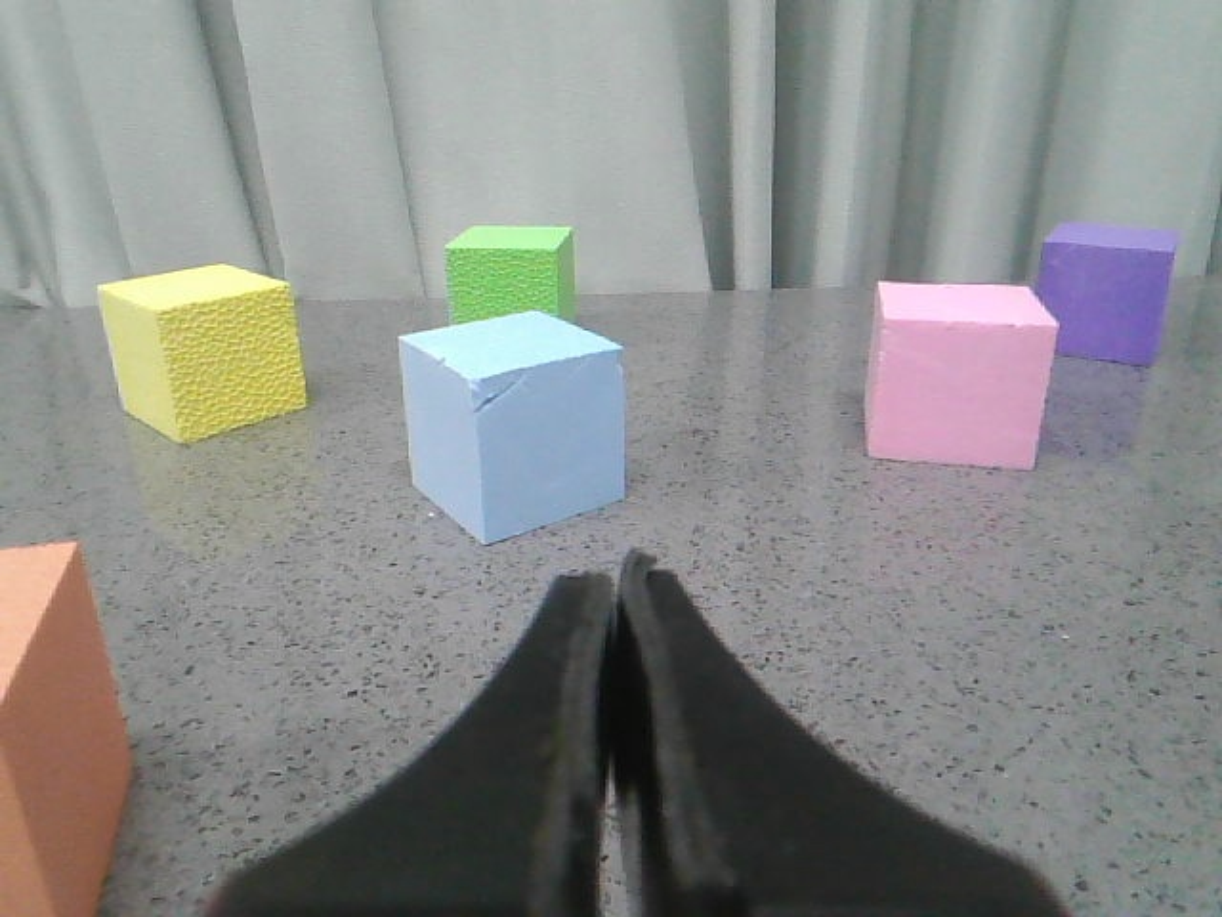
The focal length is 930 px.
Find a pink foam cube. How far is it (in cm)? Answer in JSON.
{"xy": [959, 373], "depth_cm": 36.1}
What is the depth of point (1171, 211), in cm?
64.9
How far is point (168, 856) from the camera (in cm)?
19.8
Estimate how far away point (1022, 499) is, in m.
0.346
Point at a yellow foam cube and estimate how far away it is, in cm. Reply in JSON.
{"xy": [203, 348], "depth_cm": 40.0}
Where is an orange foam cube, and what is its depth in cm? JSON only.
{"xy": [56, 717], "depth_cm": 17.7}
